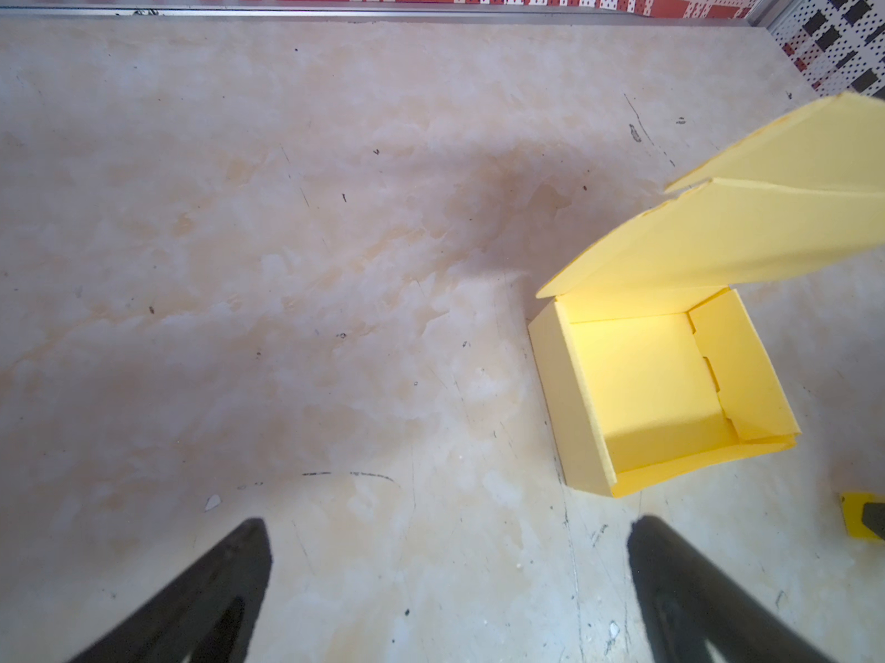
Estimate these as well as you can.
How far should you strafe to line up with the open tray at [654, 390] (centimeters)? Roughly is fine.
15 cm to the right, approximately.
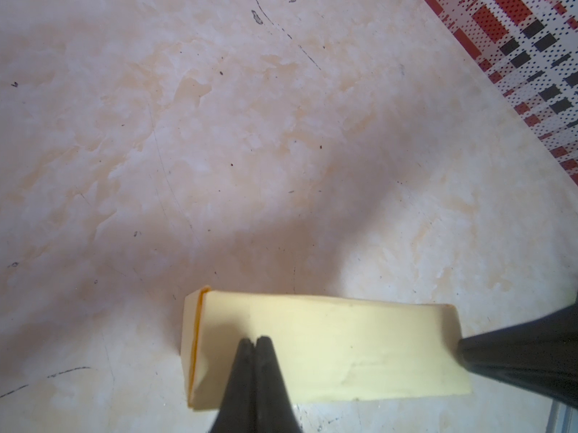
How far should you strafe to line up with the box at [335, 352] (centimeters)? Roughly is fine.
4 cm to the right, approximately.
